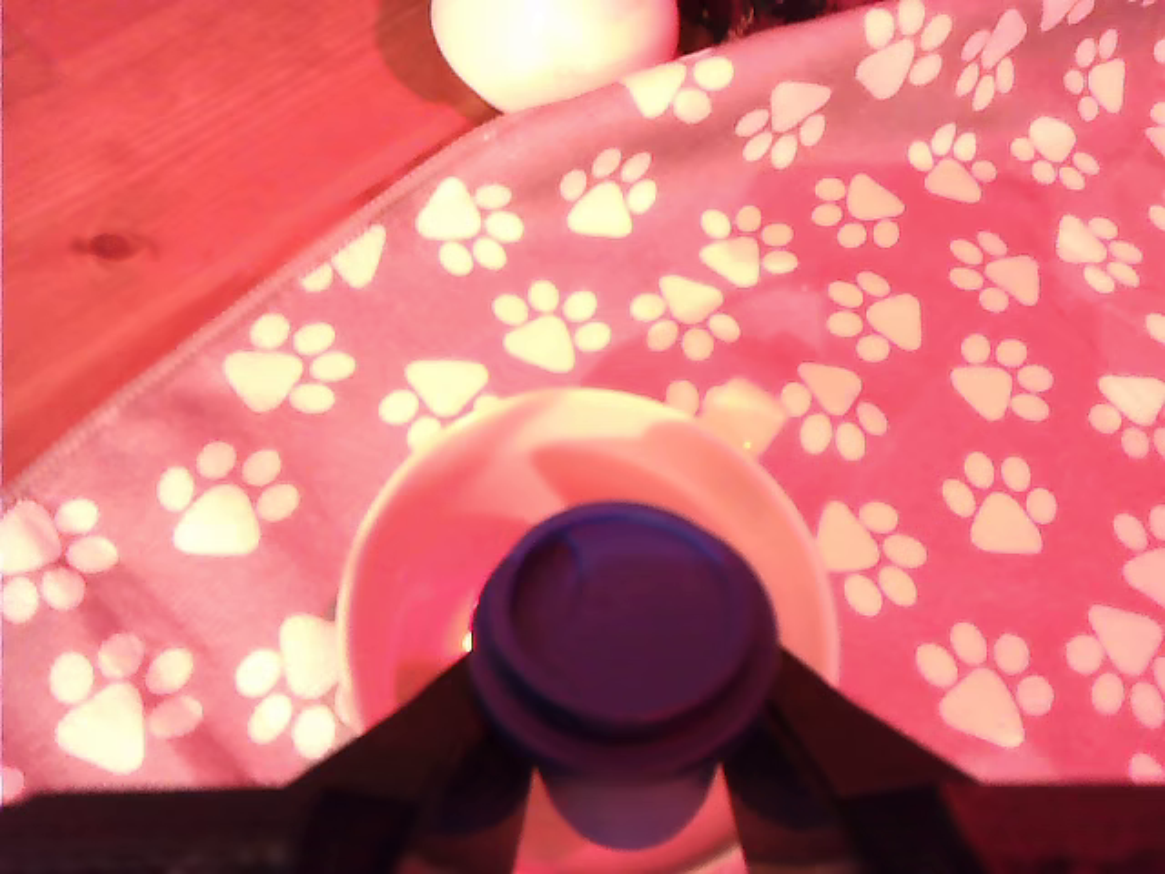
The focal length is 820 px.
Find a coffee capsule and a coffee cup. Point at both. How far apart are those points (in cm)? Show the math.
Coffee capsule: pixel (623, 630), depth ≈ 8.5 cm
Coffee cup: pixel (392, 547), depth ≈ 14.1 cm
Difference in the image plane ≈ 3.7 cm
Depth difference = 14.1 − 8.5 = 5.6 cm
Total distance = √(difference in the image plane² + depth difference²) = √(3.7² + 5.6²) = 6.7 cm
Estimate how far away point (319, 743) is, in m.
0.192
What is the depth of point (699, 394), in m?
0.243
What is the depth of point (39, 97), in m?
0.268
